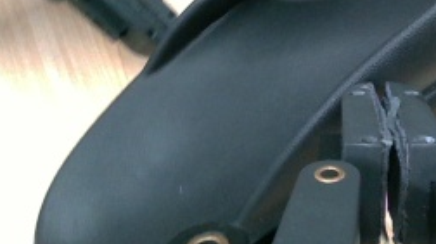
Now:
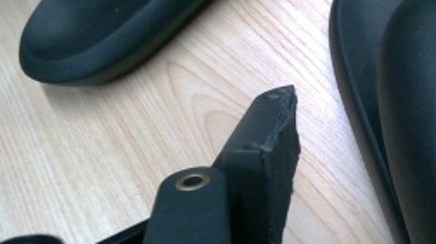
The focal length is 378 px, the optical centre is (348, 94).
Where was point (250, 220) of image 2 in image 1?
on the gripper
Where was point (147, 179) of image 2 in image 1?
out of view
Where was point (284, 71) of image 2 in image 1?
out of view
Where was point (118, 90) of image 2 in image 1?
out of view
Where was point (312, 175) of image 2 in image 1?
out of view
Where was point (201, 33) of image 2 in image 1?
out of view
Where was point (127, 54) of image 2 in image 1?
out of view
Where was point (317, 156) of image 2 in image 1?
out of view
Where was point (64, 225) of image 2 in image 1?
out of view
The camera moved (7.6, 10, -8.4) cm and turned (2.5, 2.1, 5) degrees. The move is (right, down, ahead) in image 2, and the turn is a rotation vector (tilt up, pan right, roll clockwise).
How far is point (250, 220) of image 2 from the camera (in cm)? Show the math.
Same point in image 1: it moves with the camera, so can't triangulate
Depth by eye ≈ 7.2 cm
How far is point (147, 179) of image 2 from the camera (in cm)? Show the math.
Same point in image 1: out of view, so can't triangulate
Depth by eye ≈ 17.2 cm
